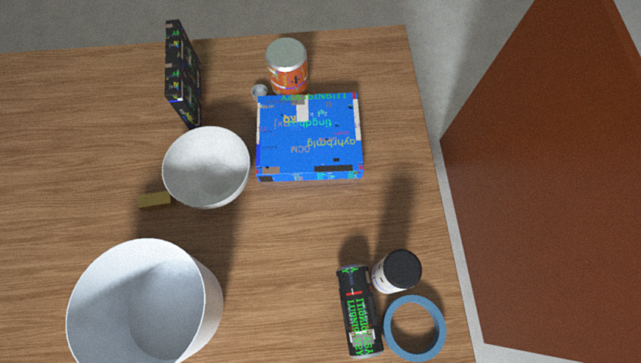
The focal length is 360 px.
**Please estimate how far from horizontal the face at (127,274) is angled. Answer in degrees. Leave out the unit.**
85

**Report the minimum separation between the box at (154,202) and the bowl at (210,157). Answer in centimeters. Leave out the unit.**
1.9

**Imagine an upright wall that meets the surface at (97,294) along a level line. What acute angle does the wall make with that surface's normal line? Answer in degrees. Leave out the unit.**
85

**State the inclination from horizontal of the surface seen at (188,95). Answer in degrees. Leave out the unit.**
90

